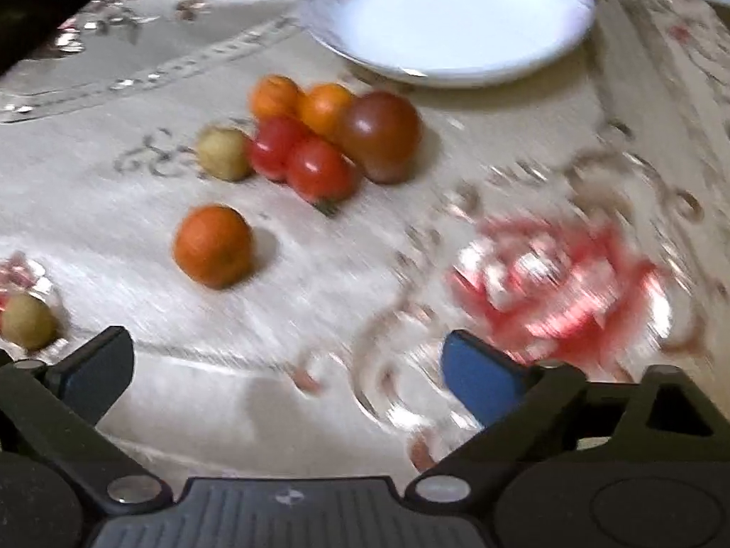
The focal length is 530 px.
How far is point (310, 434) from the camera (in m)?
0.182
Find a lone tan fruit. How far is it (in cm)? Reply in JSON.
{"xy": [28, 321], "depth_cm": 22.0}
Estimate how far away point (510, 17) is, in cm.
31.2
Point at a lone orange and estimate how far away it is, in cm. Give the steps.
Pixel: (214, 245)
Edge pixels: (189, 277), (243, 217)
Size in pixels = √((243 − 189)² + (277 − 217)²) = 81 px
Physical size ≈ 3.5 cm
Depth = focal length × physical size ÷ size in pixels = 530 × 3.5 ÷ 81 = 22.9 cm
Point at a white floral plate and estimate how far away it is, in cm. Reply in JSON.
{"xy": [454, 13], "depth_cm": 32.8}
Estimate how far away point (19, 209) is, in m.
0.294
